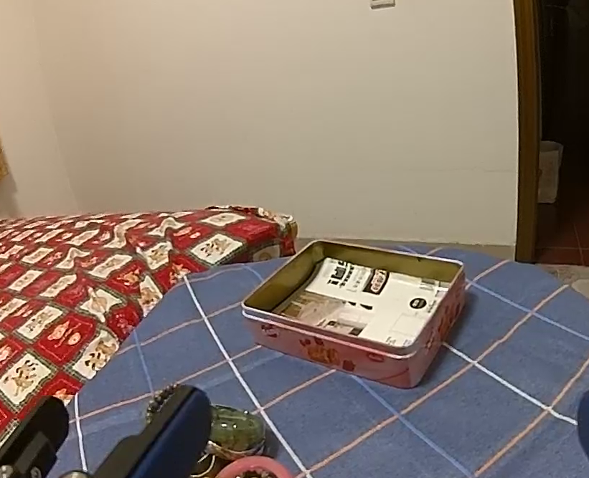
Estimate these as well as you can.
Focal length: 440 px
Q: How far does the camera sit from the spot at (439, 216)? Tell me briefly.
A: Estimated at 159.3 centimetres.
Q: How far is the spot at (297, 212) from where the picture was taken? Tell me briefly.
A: About 184.6 centimetres.
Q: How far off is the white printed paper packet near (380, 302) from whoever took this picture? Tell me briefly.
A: 48.5 centimetres.
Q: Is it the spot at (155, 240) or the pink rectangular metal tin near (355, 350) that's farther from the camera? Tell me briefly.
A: It's the spot at (155, 240).
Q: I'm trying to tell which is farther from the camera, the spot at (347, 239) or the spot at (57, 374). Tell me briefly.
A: The spot at (347, 239) is the more distant one.
